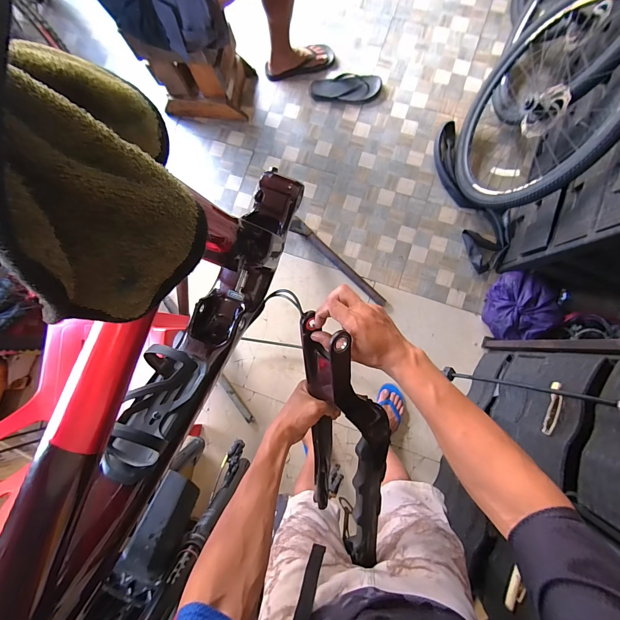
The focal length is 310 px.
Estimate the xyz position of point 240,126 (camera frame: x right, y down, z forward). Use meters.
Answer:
(-0.325, -0.849, 1.445)

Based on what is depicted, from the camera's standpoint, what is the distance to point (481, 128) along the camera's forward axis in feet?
4.30

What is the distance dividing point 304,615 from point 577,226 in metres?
1.12

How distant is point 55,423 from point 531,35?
162.5 cm

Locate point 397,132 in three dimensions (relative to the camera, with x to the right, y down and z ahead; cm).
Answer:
(38.3, -77.7, 136.6)

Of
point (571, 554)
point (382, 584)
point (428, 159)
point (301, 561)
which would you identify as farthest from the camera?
point (428, 159)

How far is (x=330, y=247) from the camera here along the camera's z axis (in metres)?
1.33

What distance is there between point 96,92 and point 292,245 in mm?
1223

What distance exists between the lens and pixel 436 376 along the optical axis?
0.41 metres

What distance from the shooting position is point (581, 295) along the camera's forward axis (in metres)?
1.09

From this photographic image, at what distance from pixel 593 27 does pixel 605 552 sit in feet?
4.90

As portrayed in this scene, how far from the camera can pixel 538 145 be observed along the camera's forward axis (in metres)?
1.24

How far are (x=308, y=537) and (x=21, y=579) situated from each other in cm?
48.0

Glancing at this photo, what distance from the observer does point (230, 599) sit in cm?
34.2

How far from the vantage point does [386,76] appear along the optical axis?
138.6cm

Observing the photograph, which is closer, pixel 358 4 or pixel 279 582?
pixel 279 582

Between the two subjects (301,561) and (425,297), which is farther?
(425,297)

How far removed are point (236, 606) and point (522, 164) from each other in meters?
1.68

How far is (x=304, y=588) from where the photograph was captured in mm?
484

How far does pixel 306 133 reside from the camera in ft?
4.59

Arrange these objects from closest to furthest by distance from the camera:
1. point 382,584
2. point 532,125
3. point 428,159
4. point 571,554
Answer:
point 571,554, point 382,584, point 532,125, point 428,159

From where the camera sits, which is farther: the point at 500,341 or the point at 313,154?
the point at 313,154

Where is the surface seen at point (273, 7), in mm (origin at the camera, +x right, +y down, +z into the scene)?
(-138, -1153, 1188)
